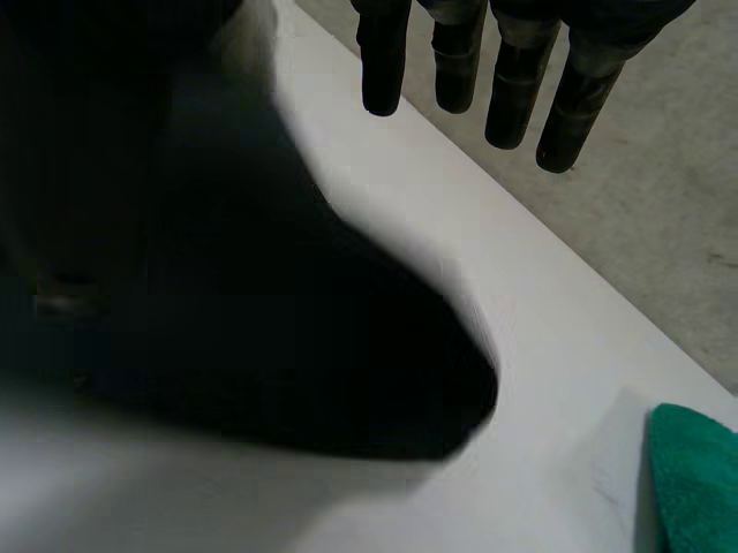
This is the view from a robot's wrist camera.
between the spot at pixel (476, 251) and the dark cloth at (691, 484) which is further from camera The spot at pixel (476, 251).
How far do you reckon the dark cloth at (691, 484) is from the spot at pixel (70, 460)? Around 32.4 cm.
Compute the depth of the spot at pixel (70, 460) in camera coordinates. Around 15.0 cm.
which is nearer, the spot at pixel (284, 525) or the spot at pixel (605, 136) The spot at pixel (284, 525).
